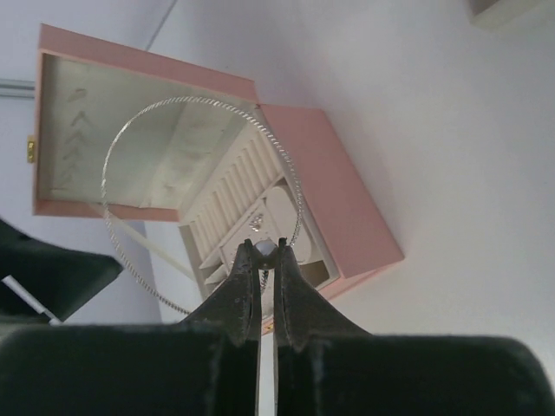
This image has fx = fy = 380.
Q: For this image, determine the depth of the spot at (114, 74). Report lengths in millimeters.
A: Roughly 295 mm.
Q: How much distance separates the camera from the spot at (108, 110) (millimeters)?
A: 327 mm.
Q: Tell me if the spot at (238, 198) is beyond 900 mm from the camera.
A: No
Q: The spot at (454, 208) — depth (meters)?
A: It's about 0.284 m away.
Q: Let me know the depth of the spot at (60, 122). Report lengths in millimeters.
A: The spot at (60, 122) sits about 319 mm away.
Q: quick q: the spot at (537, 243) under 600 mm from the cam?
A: Yes
